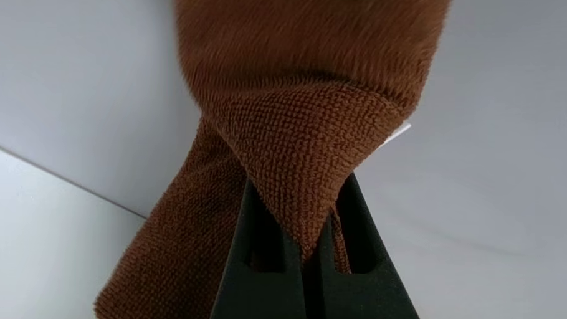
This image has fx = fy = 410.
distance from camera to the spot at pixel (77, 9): 31.6 centimetres
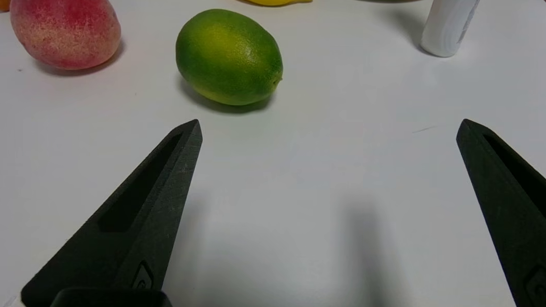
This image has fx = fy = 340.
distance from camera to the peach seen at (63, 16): 25.3 centimetres
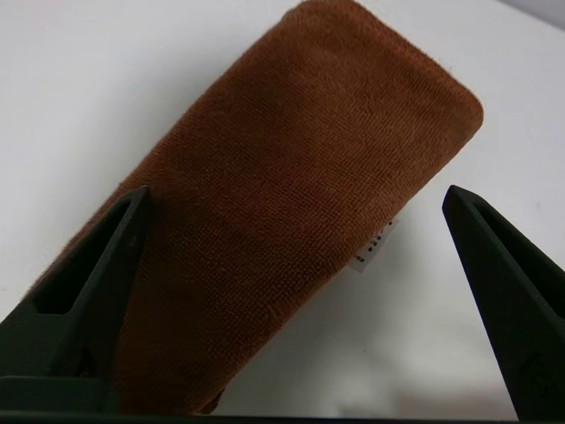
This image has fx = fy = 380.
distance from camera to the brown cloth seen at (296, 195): 13.7 centimetres
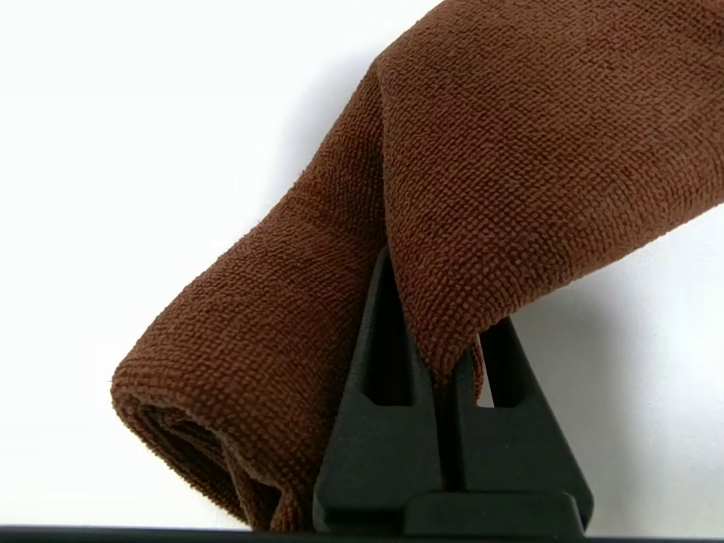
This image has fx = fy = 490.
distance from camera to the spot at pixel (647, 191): 9.9 centimetres
